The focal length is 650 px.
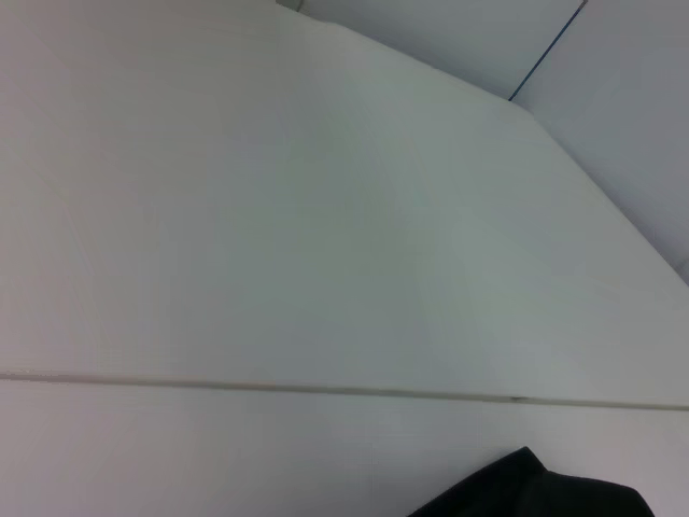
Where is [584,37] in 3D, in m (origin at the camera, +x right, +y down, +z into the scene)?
(0.372, -0.341, 0.999)

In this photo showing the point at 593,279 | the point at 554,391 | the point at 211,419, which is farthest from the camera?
the point at 593,279

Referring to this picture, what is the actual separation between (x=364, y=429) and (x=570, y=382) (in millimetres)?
220

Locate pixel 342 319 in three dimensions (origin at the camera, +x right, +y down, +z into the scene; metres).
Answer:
(0.003, 0.035, 0.403)

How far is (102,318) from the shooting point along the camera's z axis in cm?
30.7

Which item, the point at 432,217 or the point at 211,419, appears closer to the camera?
the point at 211,419

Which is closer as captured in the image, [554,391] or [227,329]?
[227,329]

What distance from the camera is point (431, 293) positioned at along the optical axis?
483 millimetres

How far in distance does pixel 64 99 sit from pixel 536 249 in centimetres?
44.8

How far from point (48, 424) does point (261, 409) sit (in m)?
0.097

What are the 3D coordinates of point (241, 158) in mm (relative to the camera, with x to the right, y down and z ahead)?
(-69, -75, 476)

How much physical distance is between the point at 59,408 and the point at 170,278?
0.101 metres

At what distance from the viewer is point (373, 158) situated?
600 millimetres

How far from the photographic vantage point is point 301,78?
0.649 metres

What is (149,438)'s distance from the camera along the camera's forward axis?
0.901ft

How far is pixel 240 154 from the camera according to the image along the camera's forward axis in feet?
1.577

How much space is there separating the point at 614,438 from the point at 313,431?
0.258 m

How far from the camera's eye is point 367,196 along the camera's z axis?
541 millimetres

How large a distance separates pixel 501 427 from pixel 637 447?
0.139 m

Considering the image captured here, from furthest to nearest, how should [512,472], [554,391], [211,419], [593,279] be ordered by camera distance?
[593,279] → [554,391] → [512,472] → [211,419]

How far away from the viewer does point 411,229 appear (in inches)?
21.27

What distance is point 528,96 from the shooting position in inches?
42.29
